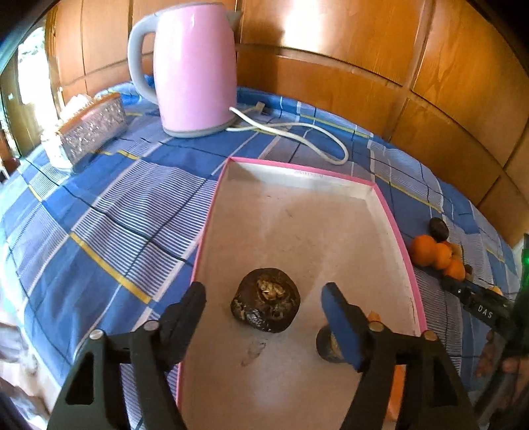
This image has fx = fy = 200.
(1) Could you tell me the width of the dark brown round fruit? Measure in centimetres.
Solution: 4.5 cm
(2) How far apart are the dark brown round fruit at (x=266, y=299) and the pink kettle at (x=194, y=65) in real space, point to point? Measure in centimetres.
Solution: 31.7 cm
(3) What is the depth value of the pink-rimmed tray? Measure in centimetres.
Solution: 19.2 cm
